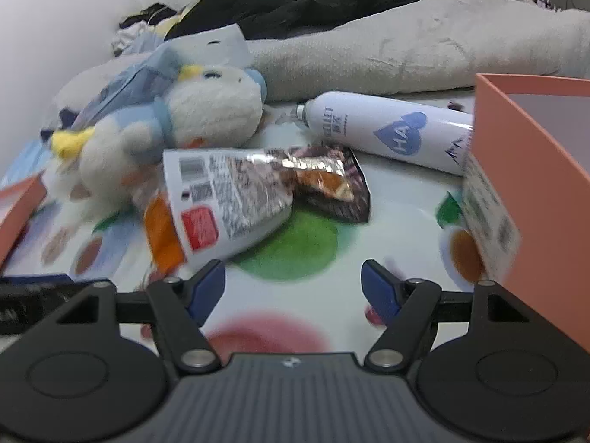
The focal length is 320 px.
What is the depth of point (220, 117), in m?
0.306
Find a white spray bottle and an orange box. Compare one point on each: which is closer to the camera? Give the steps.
White spray bottle: at (416, 133), depth ~ 26.5 cm
Orange box: at (553, 143), depth ~ 10.1 cm
Depths: 10.1 < 26.5
Answer: orange box
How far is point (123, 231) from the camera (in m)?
0.289
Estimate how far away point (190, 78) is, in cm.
32.0
